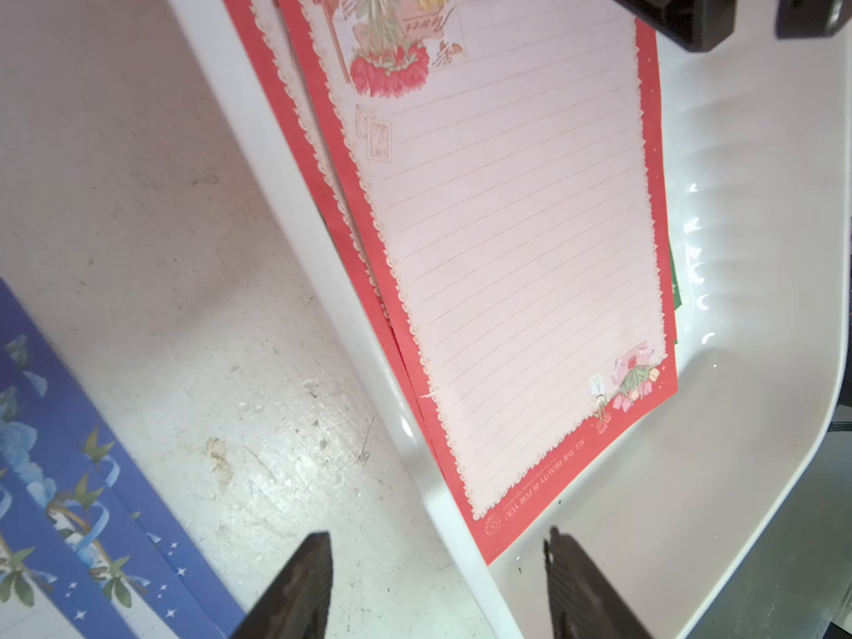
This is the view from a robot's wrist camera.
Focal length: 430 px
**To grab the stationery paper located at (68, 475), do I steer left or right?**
For the stationery paper located at (68, 475), it's left.

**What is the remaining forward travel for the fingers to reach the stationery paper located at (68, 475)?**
It's 33 mm.

